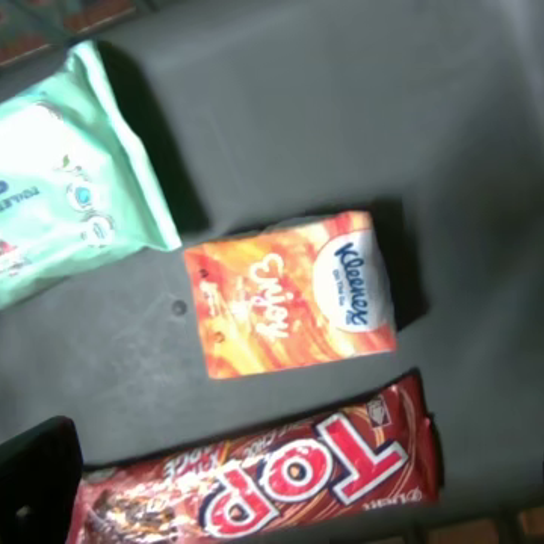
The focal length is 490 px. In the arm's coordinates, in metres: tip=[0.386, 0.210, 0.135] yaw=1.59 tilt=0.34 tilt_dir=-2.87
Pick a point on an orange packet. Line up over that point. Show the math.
Orange packet: pixel (290, 284)
Where the gripper would land: (327, 334)
Gap right in the image: about -0.014 m
Gap up in the image: about 0.018 m
Image right, in the arm's axes = (cos(yaw), sin(yaw)) = (cos(1.59), sin(1.59)) = (-0.019, 1.000)
Image up, in the arm's axes = (-sin(yaw), cos(yaw)) = (-1.000, -0.019)
Move = gap right * image right + gap up * image up = -0.014 * (-0.019, 1.000) + 0.018 * (-1.000, -0.019) = (-0.018, -0.014) m
Goal = tip + move = (0.386, 0.210) + (-0.018, -0.014) = (0.368, 0.196) m
Length of the move = sqrt((-0.018)^2 + (-0.014)^2) = 0.023 m
Lined up to begin with (within 0.02 m)? 0.023 >= 0.02, so no
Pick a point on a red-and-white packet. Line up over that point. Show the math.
Red-and-white packet: pixel (340, 463)
Where the gripper would land: (327, 334)
Gap right in the image: about 0.005 m
Gap up in the image: about -0.056 m
Image right, in the arm's axes = (cos(yaw), sin(yaw)) = (cos(1.59), sin(1.59)) = (-0.019, 1.000)
Image up, in the arm's axes = (-sin(yaw), cos(yaw)) = (-1.000, -0.019)
Move = gap right * image right + gap up * image up = 0.005 * (-0.019, 1.000) + (-0.056) * (-1.000, -0.019) = (0.056, 0.006) m
Goal = tip + move = (0.386, 0.210) + (0.056, 0.006) = (0.442, 0.216) m
Length of the move = sqrt(0.056^2 + 0.006^2) = 0.056 m
Lined up to begin with (within 0.02 m)? 0.056 >= 0.02, so no
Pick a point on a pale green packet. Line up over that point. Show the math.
Pale green packet: pixel (21, 203)
Where the gripper would land: (327, 334)
Gap right in the image: about -0.121 m
Gap up in the image: about 0.047 m
Image right, in the arm's axes = (cos(yaw), sin(yaw)) = (cos(1.59), sin(1.59)) = (-0.019, 1.000)
Image up, in the arm's axes = (-sin(yaw), cos(yaw)) = (-1.000, -0.019)
Move = gap right * image right + gap up * image up = -0.121 * (-0.019, 1.000) + 0.047 * (-1.000, -0.019) = (-0.045, -0.122) m
Goal = tip + move = (0.386, 0.210) + (-0.045, -0.122) = (0.341, 0.088) m
Length of the move = sqrt((-0.045)^2 + (-0.122)^2) = 0.130 m
Lined up to begin with (within 0.02 m)? 0.130 >= 0.02, so no
